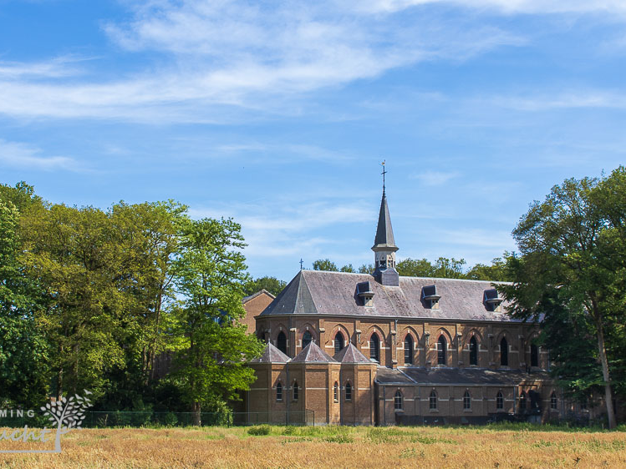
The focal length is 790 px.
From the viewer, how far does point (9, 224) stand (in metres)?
44.0

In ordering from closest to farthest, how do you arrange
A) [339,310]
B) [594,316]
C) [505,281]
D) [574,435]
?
[574,435] → [594,316] → [339,310] → [505,281]

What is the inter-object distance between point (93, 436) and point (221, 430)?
34.0 ft

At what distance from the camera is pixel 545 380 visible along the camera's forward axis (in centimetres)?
6489

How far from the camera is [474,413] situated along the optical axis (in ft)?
199

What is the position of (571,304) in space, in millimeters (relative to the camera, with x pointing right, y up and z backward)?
(15629, -4226, -48058)

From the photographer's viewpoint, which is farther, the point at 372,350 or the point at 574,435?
the point at 372,350

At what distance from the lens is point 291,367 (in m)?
54.4

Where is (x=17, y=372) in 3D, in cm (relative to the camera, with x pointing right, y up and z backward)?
(-1628, -761, -4298)

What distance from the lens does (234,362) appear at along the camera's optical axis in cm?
5161

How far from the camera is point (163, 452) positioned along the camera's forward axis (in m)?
26.7

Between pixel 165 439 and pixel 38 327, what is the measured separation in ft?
43.2

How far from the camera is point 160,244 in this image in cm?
4960

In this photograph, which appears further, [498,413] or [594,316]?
[498,413]

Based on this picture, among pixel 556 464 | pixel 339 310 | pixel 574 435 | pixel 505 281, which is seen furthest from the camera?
pixel 505 281

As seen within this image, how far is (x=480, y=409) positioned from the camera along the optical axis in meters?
60.9

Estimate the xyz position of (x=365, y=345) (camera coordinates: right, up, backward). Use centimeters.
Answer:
(407, -857, -6108)

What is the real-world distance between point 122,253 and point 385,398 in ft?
73.8

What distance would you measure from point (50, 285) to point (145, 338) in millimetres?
6411

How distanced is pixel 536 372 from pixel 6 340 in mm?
43069

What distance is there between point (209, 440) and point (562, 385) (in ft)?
91.7

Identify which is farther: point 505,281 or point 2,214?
point 505,281

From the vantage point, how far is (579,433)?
4092 centimetres
